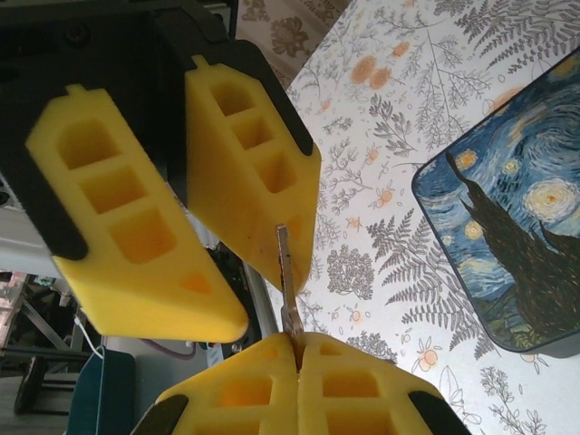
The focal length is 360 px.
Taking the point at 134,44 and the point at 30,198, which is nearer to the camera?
the point at 30,198

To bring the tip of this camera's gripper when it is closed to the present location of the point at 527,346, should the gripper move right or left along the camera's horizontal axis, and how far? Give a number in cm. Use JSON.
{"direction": "right", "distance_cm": 11.0}

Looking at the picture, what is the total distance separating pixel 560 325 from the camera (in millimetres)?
159

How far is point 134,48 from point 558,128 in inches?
8.08

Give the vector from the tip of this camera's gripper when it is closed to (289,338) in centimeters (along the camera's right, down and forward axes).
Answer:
(-0.2, -0.6, -0.7)

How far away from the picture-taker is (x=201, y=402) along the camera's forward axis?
0.06 m

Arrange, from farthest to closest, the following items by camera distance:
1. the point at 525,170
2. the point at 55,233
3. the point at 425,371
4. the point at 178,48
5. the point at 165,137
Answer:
1. the point at 425,371
2. the point at 525,170
3. the point at 165,137
4. the point at 178,48
5. the point at 55,233

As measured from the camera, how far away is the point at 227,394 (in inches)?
2.74

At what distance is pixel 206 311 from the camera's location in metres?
0.07

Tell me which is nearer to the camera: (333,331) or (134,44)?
(134,44)

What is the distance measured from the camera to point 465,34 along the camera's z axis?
34.8 centimetres

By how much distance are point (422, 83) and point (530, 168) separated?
0.21 meters

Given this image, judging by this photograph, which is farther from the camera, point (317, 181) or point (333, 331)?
point (333, 331)

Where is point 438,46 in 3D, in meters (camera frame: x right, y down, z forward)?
(0.154, -0.180, 0.371)

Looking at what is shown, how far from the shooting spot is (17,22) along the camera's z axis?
77mm

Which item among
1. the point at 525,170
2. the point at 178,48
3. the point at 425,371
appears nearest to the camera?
the point at 178,48

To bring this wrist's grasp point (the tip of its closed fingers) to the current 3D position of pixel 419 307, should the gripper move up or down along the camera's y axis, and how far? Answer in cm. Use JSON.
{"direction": "down", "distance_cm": 3.9}

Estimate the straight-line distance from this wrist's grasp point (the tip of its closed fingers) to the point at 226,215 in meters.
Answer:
0.04

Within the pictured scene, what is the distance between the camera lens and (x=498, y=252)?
18.9 centimetres

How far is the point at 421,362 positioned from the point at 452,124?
211 mm

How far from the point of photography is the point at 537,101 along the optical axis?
198 mm

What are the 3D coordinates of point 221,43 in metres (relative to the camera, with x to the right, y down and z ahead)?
(-0.020, -0.049, 0.099)

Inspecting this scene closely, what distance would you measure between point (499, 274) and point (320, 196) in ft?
0.88

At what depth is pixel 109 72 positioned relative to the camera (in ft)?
0.32

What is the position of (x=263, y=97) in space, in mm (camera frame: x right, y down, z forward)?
(-8, -33, 99)

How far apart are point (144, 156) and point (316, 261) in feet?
1.11

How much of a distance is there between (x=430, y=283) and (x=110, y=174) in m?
0.27
